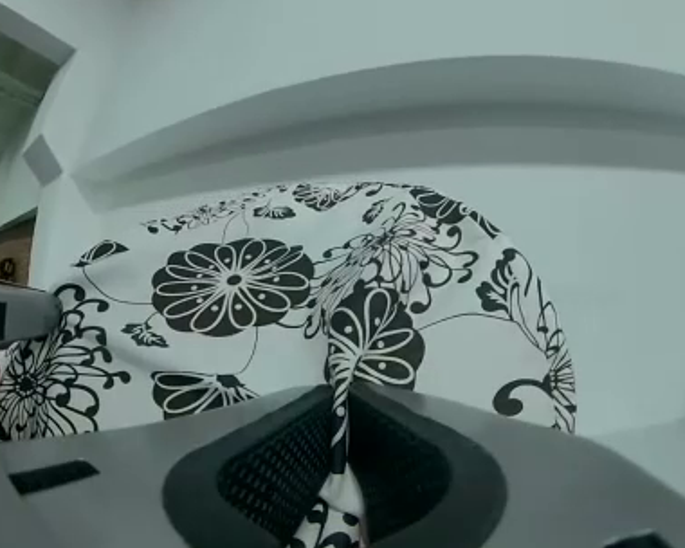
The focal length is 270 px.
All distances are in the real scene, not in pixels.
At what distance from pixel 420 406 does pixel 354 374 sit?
3.4 centimetres

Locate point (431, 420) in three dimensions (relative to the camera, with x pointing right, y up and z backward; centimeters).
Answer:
(2.5, -4.3, -7.2)

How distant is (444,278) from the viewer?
0.129m

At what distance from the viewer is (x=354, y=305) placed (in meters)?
0.119

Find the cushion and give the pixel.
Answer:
(292, 291)

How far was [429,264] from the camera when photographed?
0.435 feet

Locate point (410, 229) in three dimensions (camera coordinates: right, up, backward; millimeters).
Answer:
(36, 24, -142)

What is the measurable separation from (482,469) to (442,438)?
14 mm

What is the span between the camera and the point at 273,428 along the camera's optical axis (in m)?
0.071

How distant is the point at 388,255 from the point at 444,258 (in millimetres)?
30

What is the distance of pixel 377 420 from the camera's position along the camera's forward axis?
81mm

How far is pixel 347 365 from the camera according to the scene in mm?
110

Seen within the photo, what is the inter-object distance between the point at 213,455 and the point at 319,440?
0.041 m

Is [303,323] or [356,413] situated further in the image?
[303,323]

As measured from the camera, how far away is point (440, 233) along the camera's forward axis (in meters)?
0.141

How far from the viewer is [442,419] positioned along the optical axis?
0.073m

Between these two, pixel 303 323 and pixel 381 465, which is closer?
pixel 381 465
